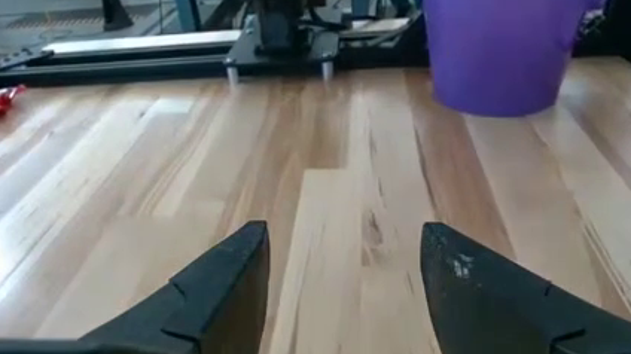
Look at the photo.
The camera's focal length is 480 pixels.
Prompt: Is the purple cup sitting left or right of the fingertips?
Response: Right.

Prompt: What is the up/down distance the TCP must travel in the tool frame to align with the purple cup in cm?
Response: 2.9 centimeters up.

